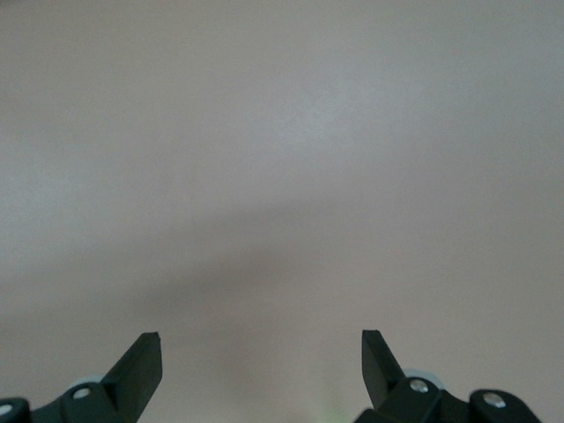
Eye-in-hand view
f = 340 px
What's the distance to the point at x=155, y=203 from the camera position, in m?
About 0.622 meters.
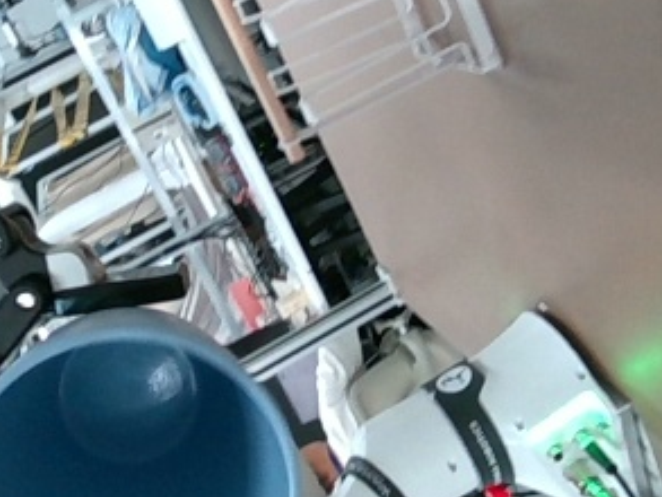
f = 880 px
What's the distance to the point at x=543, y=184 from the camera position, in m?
About 0.799 meters.
